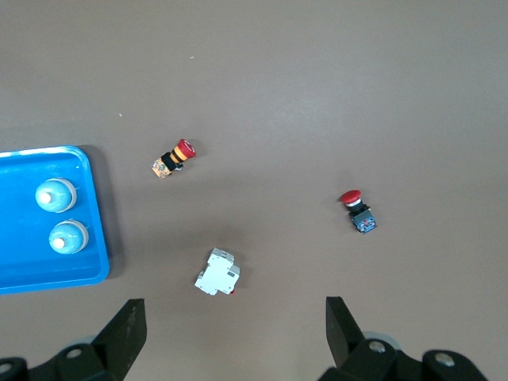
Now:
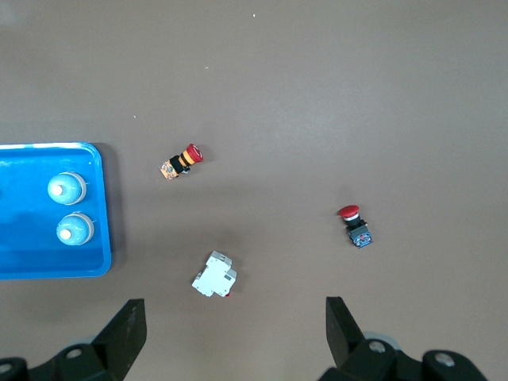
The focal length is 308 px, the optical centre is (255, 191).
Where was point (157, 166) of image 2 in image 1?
[148, 165]
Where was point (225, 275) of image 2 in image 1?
[228, 272]
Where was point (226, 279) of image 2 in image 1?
[229, 275]
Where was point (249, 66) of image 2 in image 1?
[236, 52]
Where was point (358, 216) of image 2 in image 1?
[360, 201]
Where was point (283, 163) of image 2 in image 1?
[279, 152]
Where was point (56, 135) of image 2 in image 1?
[40, 140]
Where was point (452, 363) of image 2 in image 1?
on the gripper
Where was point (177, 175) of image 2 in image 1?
[170, 172]
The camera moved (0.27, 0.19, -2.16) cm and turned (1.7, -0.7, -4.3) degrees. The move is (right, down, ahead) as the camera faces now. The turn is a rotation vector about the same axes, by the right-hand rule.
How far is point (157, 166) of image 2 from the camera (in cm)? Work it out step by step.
Match in image 1: (148, 165)
Lens distortion: small
With the camera's turn undone = (148, 165) rotated by (-1.7, 0.7, 4.3) degrees = (154, 167)
Parallax in x = 154 - 157 = -3 px, too small to triangulate
Depth ~ 60.2 cm
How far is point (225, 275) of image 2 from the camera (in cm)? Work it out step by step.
Match in image 1: (228, 272)
Lens distortion: small
With the camera's turn undone = (228, 272) rotated by (-1.7, 0.7, 4.3) degrees = (225, 280)
Parallax in y = 280 - 275 = 5 px, too small to triangulate
Depth ~ 59.6 cm
